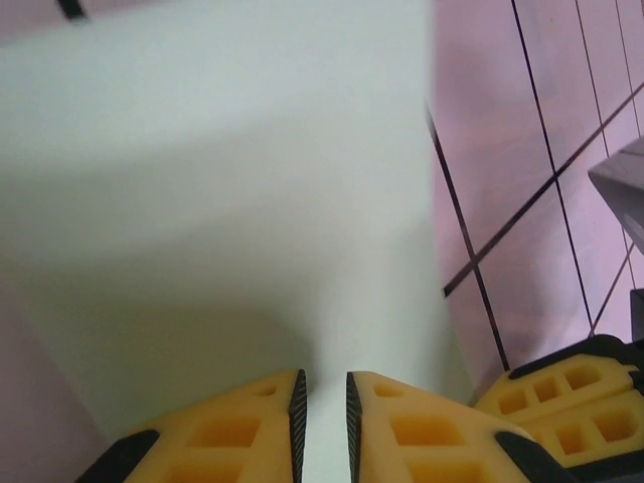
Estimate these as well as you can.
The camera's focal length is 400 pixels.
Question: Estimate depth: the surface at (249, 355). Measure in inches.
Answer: 3.7

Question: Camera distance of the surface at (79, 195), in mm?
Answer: 72

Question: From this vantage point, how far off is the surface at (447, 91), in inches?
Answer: 6.0

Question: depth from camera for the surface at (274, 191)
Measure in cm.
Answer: 9.9

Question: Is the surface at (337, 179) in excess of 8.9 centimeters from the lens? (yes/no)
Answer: yes

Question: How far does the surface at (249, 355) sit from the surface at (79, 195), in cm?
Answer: 4.9

